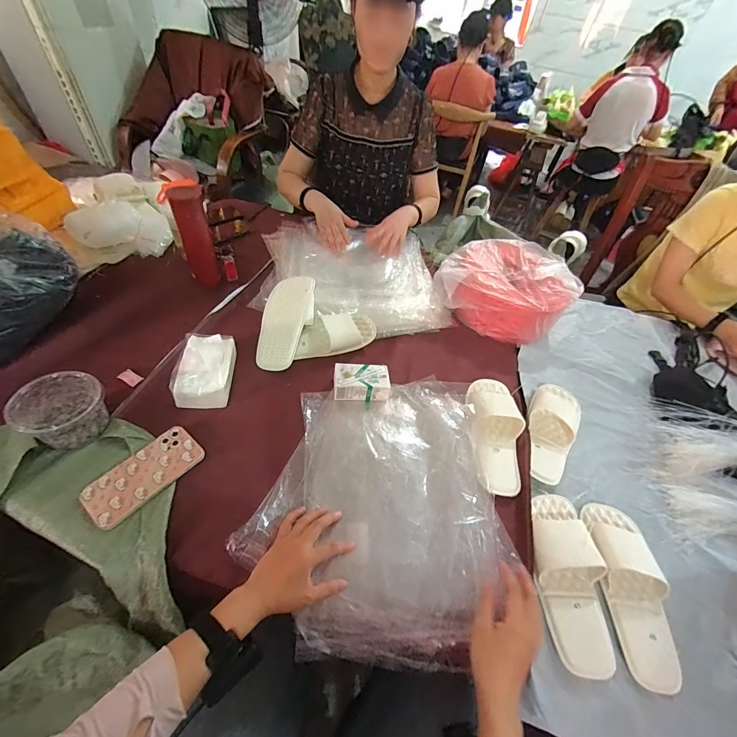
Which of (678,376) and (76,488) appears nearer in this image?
(76,488)

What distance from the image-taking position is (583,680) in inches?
17.33

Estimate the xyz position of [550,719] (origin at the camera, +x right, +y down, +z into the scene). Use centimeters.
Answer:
(23.0, 44.3, 42.4)

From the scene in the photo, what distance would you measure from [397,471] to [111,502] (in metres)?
0.432

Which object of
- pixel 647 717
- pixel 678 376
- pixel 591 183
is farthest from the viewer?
pixel 591 183

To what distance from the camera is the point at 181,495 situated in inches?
19.98

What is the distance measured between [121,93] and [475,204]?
1680 mm

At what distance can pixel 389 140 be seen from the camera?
3.180ft

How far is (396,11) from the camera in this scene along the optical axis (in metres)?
0.773

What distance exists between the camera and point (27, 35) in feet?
4.137

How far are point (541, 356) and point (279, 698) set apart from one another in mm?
794

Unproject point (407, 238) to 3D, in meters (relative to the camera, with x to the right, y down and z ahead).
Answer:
(0.117, -0.394, 1.017)

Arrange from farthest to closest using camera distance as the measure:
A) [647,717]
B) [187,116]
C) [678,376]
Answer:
[187,116] > [678,376] > [647,717]

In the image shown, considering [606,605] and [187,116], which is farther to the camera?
[187,116]

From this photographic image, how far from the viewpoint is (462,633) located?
17.40 inches

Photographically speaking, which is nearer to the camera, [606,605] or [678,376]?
[606,605]

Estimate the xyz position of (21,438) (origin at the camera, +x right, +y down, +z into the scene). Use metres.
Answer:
(-0.498, 0.101, 0.483)

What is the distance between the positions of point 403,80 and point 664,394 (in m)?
1.030

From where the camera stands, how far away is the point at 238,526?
495 mm

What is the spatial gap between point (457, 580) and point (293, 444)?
1.072 feet

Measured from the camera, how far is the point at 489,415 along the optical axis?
628 mm

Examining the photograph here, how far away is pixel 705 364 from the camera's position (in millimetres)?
820

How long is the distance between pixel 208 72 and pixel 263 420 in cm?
174.8
